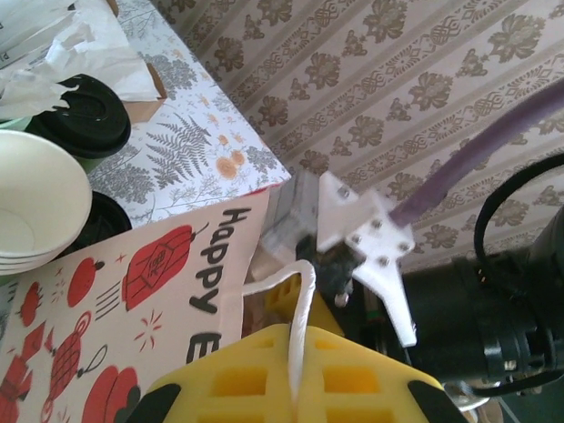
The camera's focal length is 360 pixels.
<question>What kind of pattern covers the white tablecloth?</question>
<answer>Leaves and flowers</answer>
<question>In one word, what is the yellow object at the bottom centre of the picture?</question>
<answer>Gripper</answer>
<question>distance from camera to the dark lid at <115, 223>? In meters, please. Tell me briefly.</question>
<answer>Close to 0.398 m.</answer>
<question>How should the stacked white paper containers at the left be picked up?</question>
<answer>Grip them gently so the thin paper sides aren't crushed.</answer>
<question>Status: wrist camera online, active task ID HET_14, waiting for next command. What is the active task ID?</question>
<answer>HET_14</answer>
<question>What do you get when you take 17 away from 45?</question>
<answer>28</answer>
